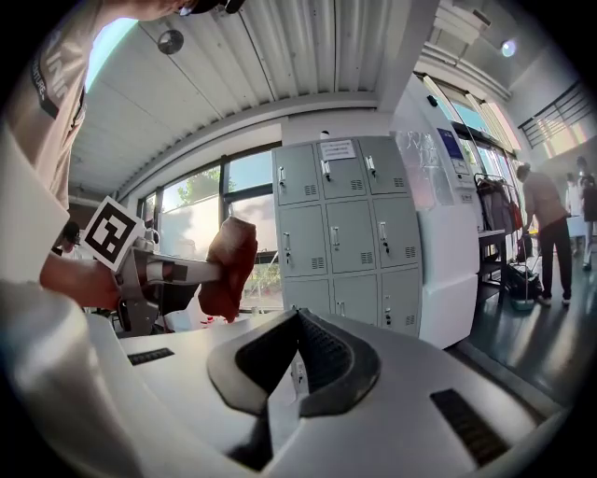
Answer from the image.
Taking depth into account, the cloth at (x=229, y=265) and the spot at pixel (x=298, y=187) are 76.2 cm apart.
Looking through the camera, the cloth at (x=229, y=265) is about 18.9 cm away.
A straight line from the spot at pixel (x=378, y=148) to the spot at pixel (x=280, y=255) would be 96.3 cm long.
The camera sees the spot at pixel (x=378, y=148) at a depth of 78.9 cm.
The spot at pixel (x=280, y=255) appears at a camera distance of 84.4 cm.
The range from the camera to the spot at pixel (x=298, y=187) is 85.2 cm.
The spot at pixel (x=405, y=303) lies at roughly 71.5 cm from the camera.
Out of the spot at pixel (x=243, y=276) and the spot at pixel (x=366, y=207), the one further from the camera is the spot at pixel (x=366, y=207).
